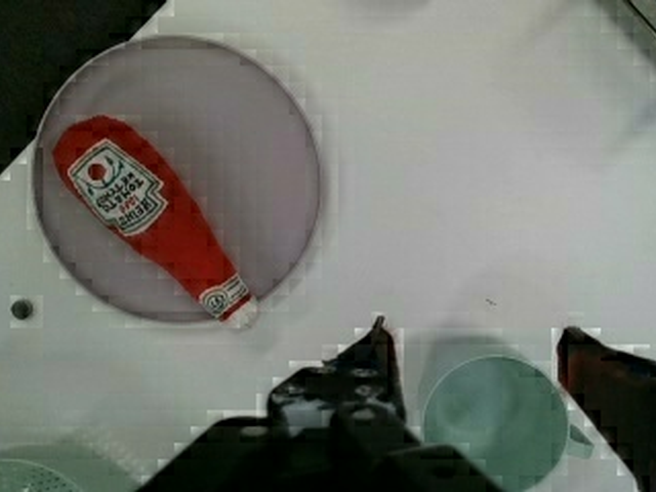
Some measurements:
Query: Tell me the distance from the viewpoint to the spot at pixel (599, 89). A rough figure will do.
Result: 594 millimeters.
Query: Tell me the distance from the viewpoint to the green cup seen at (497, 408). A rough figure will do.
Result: 588 millimeters.
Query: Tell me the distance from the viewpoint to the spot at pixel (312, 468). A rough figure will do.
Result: 102 millimeters.
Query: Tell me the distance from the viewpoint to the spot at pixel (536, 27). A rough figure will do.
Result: 595 millimeters.
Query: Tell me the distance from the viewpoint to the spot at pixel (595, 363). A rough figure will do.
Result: 151 millimeters.
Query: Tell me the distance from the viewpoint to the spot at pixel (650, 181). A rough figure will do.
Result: 593 millimeters.
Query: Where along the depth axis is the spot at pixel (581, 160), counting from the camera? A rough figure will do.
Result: 594 millimeters.
